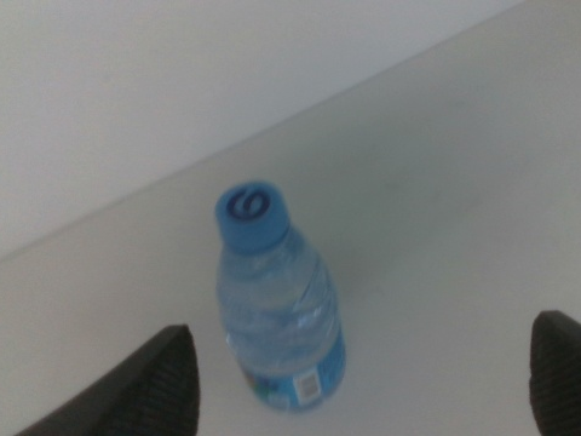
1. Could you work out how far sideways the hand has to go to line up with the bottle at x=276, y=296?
Best guess: 4.1 centimeters to the left.
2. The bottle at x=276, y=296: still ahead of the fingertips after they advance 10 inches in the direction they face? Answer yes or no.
no
